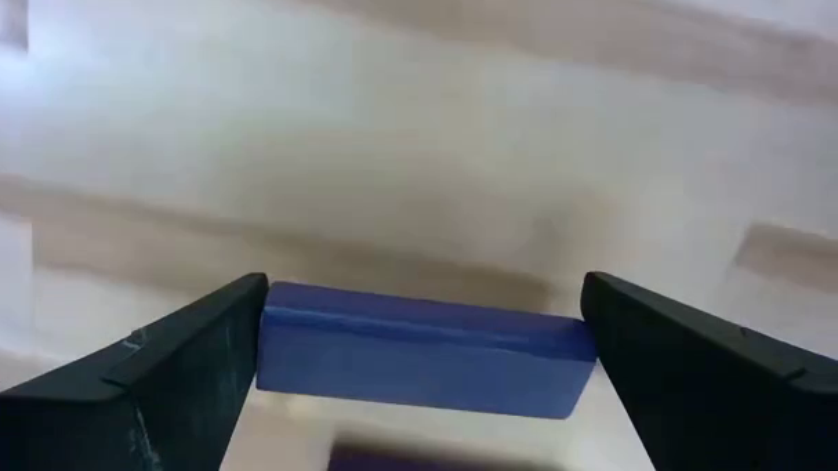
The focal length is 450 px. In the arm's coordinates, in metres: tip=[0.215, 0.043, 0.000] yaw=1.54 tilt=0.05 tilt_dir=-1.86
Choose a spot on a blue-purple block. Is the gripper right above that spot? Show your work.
Blue-purple block: pixel (424, 352)
Spot straight below the gripper: (437, 296)
Gap right in the image: about -0.003 m
Gap up in the image: about -0.006 m
Image right, in the arm's axes = (cos(yaw), sin(yaw)) = (cos(1.54), sin(1.54)) = (0.031, 1.000)
Image up, in the arm's axes = (-sin(yaw), cos(yaw)) = (-1.000, 0.031)
Move = gap right * image right + gap up * image up = -0.003 * (0.031, 1.000) + (-0.006) * (-1.000, 0.031) = (0.006, -0.003) m
Target = tip + move = (0.215, 0.043) + (0.006, -0.003) = (0.221, 0.040) m
Distance to move = sqrt(0.006^2 + (-0.003)^2) = 0.007 m
Lined up (within 0.02 m)? 0.007 < 0.02, so yes
